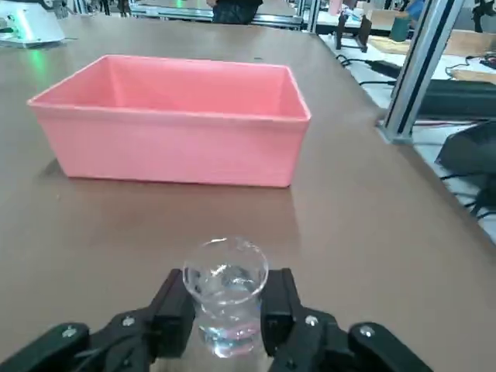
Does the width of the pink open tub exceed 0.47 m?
No.
